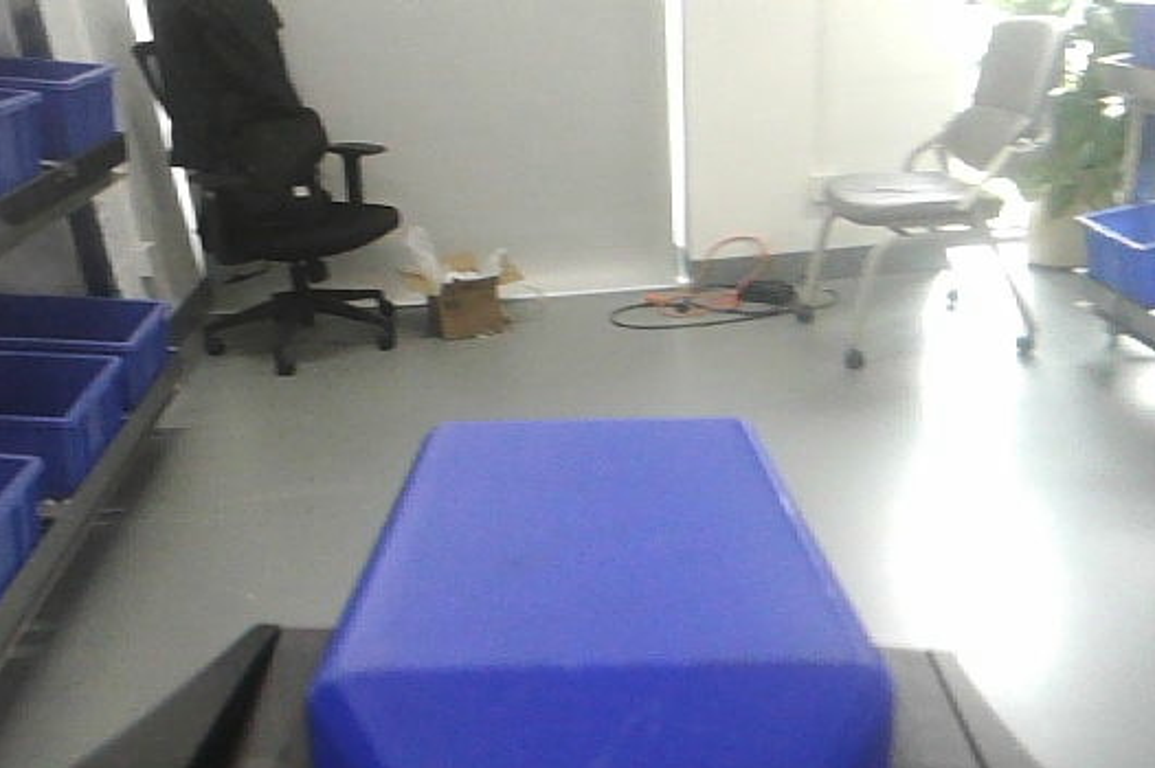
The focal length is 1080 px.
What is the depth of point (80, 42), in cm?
303.2
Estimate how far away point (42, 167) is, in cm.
224.1
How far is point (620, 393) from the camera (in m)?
2.97
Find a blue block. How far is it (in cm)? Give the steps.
Pixel: (602, 703)
Edge pixels: (312, 736), (888, 736)
Apparent size = 888 - 312 = 576 px
Physical size ~ 4.1 cm
Distance from the camera = focal length * physical size / apparent size = 1080 * 4.1 / 576 = 7.7 cm
